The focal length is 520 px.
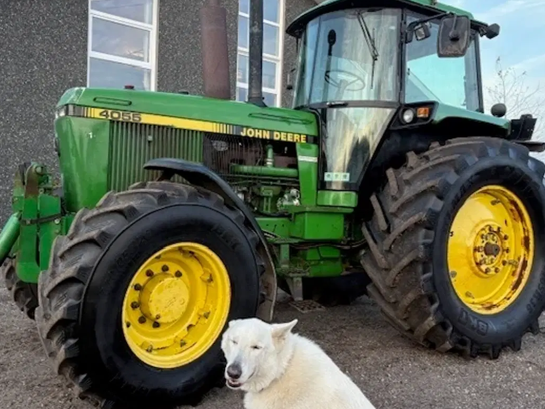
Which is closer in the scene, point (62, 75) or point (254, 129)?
point (254, 129)

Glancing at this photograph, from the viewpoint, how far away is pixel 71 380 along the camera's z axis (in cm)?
257

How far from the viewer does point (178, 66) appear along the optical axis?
966 centimetres

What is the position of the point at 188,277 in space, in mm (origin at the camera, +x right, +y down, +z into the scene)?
(-501, 436, 3072)

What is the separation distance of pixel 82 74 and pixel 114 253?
6821mm

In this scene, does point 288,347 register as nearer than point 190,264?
Yes

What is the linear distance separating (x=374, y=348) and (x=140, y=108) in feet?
8.09

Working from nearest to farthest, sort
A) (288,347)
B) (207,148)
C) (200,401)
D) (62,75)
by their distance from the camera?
1. (288,347)
2. (200,401)
3. (207,148)
4. (62,75)

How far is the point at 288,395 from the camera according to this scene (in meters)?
2.04

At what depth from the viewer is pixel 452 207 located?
12.3 feet

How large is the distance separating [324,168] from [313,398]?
2454 mm

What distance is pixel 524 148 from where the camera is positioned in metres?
4.32

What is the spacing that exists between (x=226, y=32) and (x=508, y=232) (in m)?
2.88

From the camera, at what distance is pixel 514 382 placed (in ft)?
11.5

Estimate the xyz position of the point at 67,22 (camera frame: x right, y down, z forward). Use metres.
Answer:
(-3.35, -2.98, 8.31)

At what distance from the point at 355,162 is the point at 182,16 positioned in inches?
266

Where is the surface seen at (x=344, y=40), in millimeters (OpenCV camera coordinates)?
(581, -1336, 4244)

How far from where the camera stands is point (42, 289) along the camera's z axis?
2.59 metres

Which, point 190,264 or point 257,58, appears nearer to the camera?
point 190,264

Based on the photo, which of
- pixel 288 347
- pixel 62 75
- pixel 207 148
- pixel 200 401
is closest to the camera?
pixel 288 347

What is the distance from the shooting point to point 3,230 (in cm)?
317

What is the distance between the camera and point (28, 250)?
10.3 feet

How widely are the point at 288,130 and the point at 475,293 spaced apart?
6.52 feet
